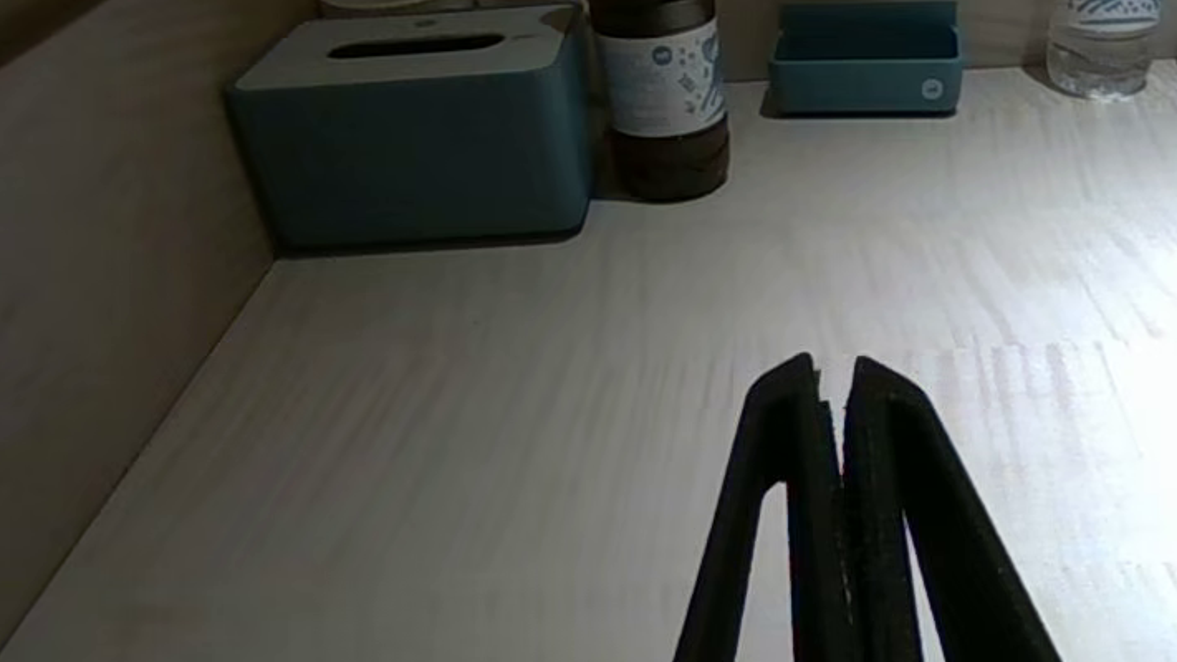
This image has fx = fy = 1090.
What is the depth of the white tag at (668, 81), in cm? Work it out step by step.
True span: about 5.8 cm
Opposite edges: (607, 91), (720, 74)
Span in the image = sqrt((720 - 607)^2 + (91 - 74)^2) = 114 px
Depth = focal length * true span / span in the image = 1090 * 5.8 / 114 = 55.5 cm
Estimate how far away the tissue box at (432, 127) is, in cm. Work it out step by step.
True span: about 16.8 cm
Opposite edges: (238, 139), (586, 119)
Span in the image = sqrt((586 - 238)^2 + (139 - 119)^2) = 349 px
Depth = focal length * true span / span in the image = 1090 * 16.8 / 349 = 52.5 cm
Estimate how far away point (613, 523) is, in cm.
38.6
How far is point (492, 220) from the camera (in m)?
0.546
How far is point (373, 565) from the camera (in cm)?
37.7
